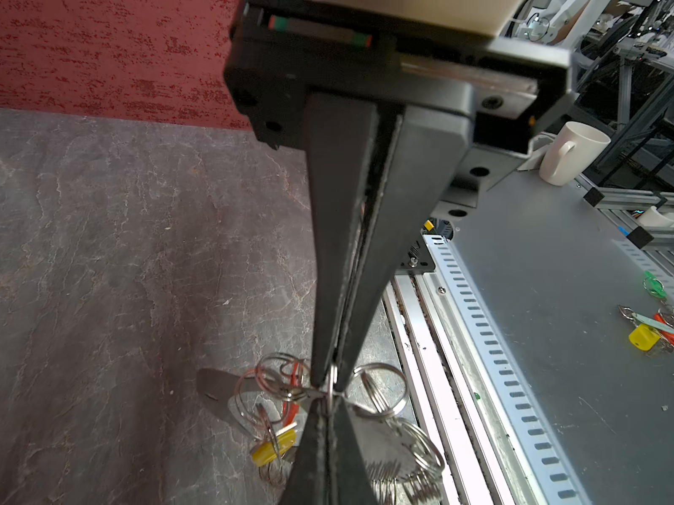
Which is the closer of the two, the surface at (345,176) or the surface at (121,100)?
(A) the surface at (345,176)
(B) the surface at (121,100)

(A) the surface at (345,176)

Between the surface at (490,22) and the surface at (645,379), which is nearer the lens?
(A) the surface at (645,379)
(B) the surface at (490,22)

(B) the surface at (490,22)

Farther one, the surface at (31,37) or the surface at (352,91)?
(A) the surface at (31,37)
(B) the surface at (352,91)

(A) the surface at (31,37)

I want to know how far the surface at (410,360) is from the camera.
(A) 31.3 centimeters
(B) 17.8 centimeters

(A) 31.3 centimeters

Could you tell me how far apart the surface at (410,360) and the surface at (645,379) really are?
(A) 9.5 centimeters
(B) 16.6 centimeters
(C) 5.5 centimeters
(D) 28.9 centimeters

(D) 28.9 centimeters

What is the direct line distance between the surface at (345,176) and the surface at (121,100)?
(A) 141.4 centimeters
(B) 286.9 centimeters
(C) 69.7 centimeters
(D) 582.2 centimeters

(C) 69.7 centimeters

